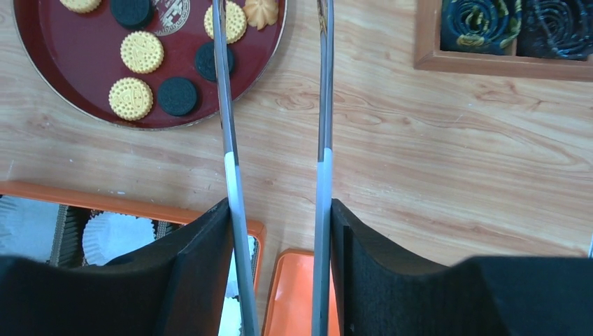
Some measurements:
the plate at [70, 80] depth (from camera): 350 mm
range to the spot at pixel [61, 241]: 323 mm
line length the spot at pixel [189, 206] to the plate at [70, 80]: 203 mm
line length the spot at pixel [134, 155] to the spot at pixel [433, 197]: 364 mm
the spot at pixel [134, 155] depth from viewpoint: 356 mm
